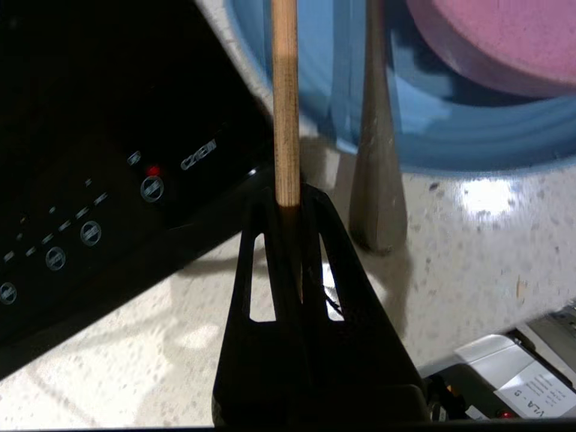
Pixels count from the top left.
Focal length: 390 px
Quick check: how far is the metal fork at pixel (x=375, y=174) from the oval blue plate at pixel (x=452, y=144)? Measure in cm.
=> Approximately 3.1 centimetres
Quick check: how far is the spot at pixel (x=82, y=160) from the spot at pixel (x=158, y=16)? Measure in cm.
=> Approximately 8.8 centimetres
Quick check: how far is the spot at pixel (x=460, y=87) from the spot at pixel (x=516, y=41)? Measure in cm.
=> Approximately 2.3 centimetres
